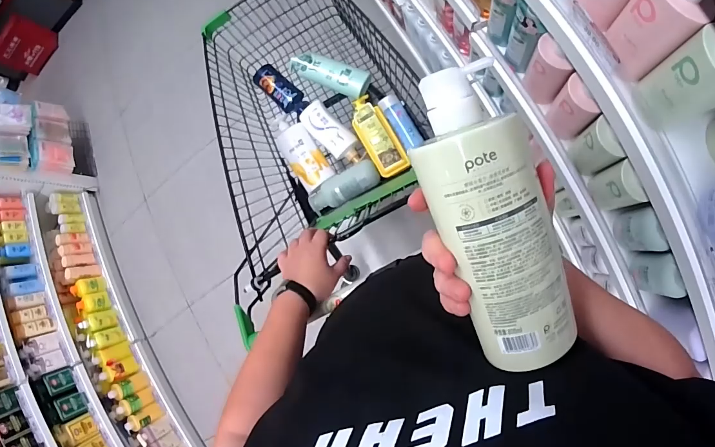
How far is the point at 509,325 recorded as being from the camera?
0.249m

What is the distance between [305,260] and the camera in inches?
24.93

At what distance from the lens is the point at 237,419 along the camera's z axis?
421 millimetres

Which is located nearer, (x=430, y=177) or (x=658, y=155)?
(x=430, y=177)

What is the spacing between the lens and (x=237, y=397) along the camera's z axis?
1.483 feet

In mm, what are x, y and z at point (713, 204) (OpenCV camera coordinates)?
(420, -43, 332)

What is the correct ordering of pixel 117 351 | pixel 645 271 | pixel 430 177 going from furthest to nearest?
pixel 117 351 > pixel 645 271 > pixel 430 177

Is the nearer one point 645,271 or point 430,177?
point 430,177

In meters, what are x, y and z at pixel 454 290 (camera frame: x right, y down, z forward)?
(0.066, 0.046, 0.263)

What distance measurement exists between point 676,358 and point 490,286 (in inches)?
10.42

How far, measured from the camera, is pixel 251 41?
1.083 m

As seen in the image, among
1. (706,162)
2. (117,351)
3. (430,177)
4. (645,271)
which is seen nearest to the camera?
(430,177)

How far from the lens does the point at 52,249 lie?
1.549 m

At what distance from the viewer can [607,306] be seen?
0.311 meters

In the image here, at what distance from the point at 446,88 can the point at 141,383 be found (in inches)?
75.92

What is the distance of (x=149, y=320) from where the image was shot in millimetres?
1792

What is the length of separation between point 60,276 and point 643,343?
7.112 ft

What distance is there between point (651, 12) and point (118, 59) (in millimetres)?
2573

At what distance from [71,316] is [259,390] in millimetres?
1668

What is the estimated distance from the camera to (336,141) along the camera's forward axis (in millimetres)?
1096

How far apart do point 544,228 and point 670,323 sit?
0.570 meters

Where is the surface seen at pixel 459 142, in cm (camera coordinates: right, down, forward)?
(6.0, -5.1, 23.2)
